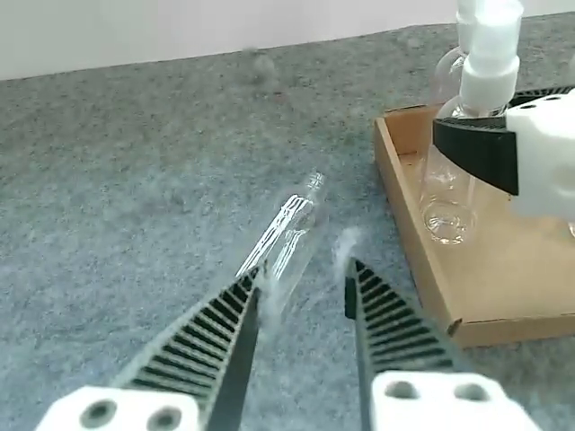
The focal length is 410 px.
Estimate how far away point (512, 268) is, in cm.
24.8
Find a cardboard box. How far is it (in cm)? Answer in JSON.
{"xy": [501, 287], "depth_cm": 24.1}
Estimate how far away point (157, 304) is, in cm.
25.8
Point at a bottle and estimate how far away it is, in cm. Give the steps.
Pixel: (294, 228)
Opposite edges: (259, 230), (311, 256)
Apparent size = sqrt((311 - 259)**2 + (256 - 230)**2) = 58 px
True size ~ 4.1 cm
Distance from the camera = focal length * true size / apparent size = 410 * 4.1 / 58 = 29.0 cm
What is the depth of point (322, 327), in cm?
23.9
